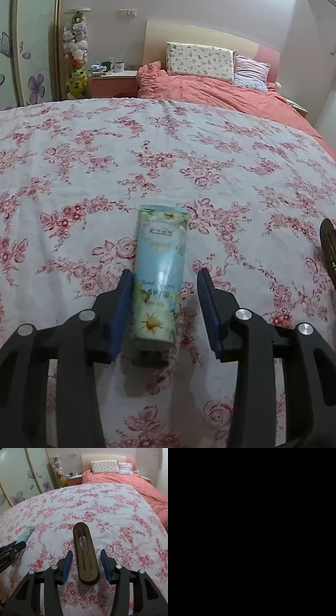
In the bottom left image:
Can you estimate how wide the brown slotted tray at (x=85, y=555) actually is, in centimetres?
3.0 centimetres.
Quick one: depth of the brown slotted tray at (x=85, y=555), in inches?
4.5 inches.
